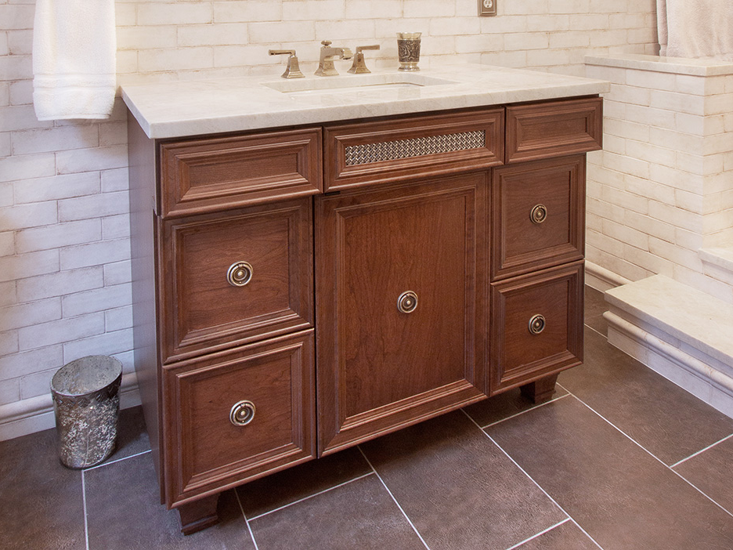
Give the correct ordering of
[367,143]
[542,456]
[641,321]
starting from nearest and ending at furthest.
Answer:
[367,143] < [542,456] < [641,321]

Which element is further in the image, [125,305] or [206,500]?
[125,305]

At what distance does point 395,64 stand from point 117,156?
99cm

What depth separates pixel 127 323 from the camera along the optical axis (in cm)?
219

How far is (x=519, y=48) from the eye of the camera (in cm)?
270

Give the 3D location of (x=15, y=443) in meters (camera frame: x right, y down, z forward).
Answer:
(-1.07, 0.51, 2.11)

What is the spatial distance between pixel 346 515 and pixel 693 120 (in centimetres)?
190

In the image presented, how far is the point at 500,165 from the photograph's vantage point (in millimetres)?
1892

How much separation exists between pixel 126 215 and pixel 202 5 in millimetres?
660

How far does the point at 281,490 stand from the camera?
191cm

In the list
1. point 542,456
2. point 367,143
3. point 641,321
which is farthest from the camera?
point 641,321

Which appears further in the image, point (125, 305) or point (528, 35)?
point (528, 35)

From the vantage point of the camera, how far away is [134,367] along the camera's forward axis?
226cm

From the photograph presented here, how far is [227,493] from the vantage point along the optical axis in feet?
6.24

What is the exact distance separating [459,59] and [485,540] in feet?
5.46

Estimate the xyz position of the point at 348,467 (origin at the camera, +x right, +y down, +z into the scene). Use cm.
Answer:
(-5, 55, 201)

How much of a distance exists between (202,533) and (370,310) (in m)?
0.71

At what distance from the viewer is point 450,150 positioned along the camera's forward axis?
1803 mm

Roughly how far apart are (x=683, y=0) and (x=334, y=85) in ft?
5.39

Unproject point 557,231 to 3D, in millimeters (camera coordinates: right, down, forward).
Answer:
(568, -130, 2085)

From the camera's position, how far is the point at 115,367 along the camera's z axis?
82.5 inches

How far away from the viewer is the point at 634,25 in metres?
2.99

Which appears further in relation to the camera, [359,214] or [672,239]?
[672,239]
